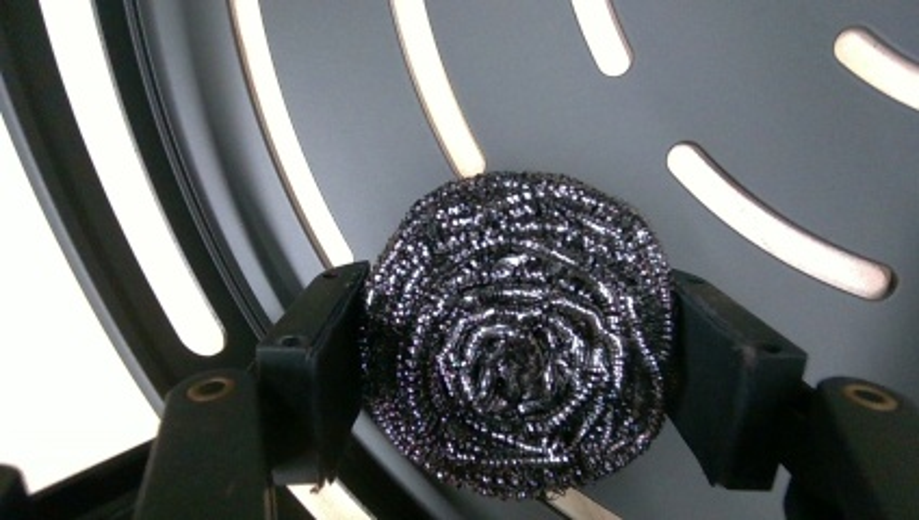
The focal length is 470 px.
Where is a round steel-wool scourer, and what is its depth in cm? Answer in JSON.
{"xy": [519, 341], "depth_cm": 6.3}
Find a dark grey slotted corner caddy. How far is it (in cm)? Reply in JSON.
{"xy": [735, 85], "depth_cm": 10.5}
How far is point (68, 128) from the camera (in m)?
0.127
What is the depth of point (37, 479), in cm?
14.3
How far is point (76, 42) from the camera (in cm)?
12.4
